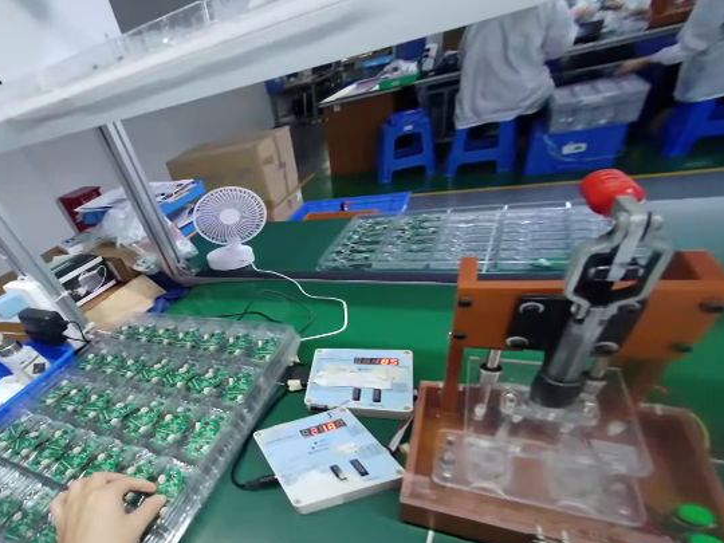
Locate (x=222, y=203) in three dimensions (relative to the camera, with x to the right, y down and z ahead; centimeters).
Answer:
(-28.1, -19.6, 89.7)

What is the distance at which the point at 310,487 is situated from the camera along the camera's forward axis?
395mm

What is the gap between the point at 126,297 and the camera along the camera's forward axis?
0.875m

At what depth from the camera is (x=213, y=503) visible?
15.24 inches

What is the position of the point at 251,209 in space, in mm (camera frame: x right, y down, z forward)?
(-223, -179, 917)

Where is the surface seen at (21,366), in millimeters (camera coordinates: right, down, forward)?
(-507, 184, 506)

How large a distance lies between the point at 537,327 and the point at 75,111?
487 millimetres

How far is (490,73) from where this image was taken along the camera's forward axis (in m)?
3.358

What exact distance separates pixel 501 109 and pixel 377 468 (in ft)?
11.331

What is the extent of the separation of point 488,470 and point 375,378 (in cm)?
19.1

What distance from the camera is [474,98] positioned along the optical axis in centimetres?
343.4

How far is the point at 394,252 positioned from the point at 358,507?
66.6 cm

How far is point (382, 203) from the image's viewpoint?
8.736ft

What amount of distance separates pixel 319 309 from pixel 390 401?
29.5cm

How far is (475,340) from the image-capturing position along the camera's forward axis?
1.198ft

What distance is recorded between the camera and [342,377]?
55.6 centimetres

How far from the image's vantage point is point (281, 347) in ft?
1.971
